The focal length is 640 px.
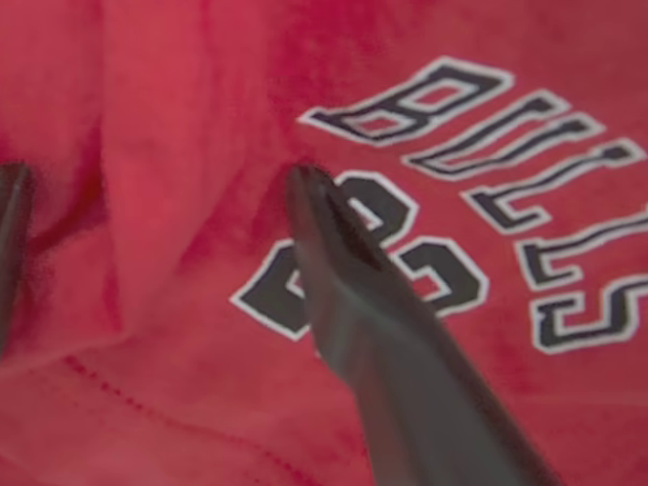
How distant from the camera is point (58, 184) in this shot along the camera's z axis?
9.1 cm

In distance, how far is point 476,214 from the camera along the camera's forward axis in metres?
0.113

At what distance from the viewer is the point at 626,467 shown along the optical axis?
130 mm

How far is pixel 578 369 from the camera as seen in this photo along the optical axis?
0.117 m

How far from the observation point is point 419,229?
112mm

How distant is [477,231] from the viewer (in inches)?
4.48
